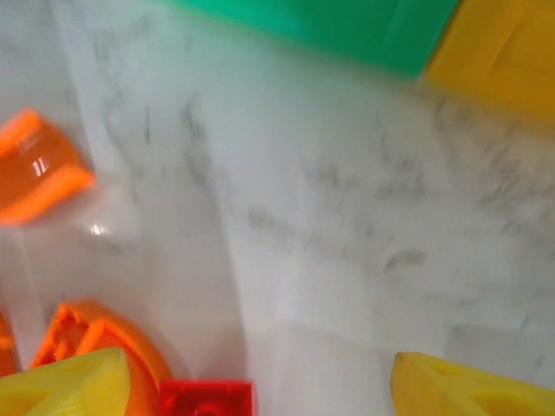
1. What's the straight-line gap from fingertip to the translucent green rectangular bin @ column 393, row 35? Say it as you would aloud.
Ten centimetres
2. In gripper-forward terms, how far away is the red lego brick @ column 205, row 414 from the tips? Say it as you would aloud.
Two centimetres
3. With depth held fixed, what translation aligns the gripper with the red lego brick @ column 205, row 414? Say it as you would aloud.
Two centimetres left and four centimetres down
